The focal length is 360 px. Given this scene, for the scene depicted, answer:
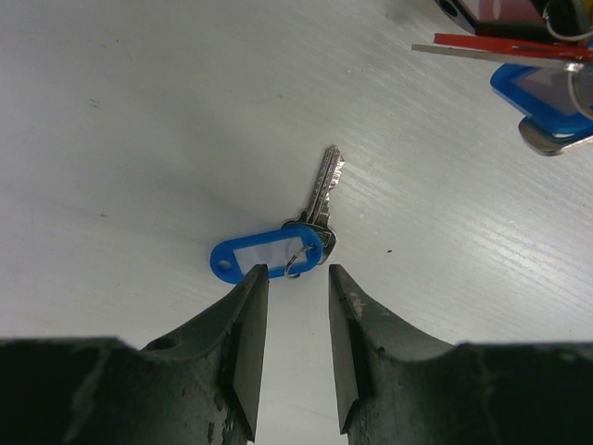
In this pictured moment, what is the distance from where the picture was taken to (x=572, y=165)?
0.145 metres

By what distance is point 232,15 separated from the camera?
0.111m

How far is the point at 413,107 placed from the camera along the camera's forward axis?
0.129 metres

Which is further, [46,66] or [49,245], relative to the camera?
[49,245]

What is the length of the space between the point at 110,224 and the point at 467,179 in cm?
14.5

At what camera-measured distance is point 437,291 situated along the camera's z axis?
0.176 m

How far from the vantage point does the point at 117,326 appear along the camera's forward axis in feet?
0.568

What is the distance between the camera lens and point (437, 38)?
92 millimetres

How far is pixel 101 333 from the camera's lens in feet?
0.573

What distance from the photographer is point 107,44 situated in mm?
112

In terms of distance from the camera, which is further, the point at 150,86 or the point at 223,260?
the point at 223,260

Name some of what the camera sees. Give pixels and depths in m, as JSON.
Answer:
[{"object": "blue key", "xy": [276, 253], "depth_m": 0.157}]

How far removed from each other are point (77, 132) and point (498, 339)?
0.223 metres

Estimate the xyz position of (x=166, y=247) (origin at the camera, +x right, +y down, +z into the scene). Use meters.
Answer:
(-0.057, 0.011, 0.152)

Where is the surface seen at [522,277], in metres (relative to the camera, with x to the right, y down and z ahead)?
(0.107, 0.027, 0.175)

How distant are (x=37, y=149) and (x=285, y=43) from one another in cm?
9.5

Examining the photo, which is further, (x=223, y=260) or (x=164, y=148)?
(x=223, y=260)

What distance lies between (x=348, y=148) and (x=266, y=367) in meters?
0.127
